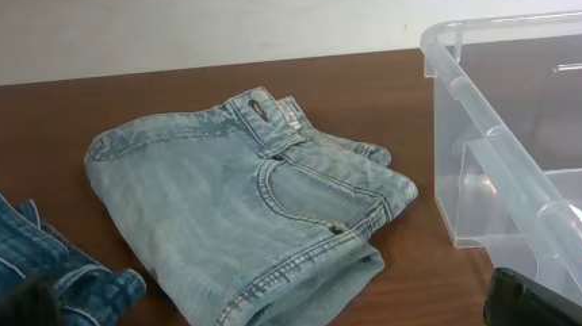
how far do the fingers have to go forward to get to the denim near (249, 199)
The denim near (249, 199): 209mm.
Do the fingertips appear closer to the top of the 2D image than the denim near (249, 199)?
No.
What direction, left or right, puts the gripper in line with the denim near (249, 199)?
That's left.
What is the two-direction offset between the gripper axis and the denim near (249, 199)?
Shift 20mm left and 115mm down.
